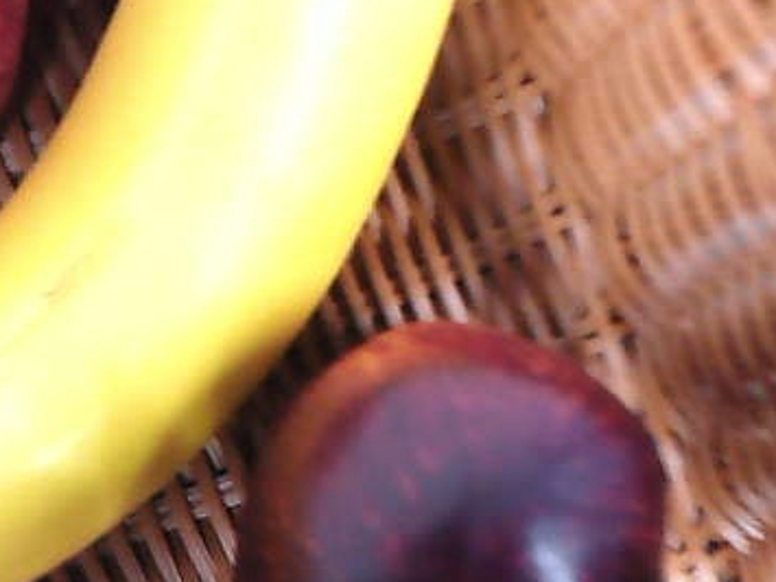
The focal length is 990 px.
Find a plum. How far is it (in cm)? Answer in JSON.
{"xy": [455, 543], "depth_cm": 11.4}
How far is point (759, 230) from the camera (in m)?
0.143
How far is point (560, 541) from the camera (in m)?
0.116
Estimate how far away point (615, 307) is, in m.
0.176
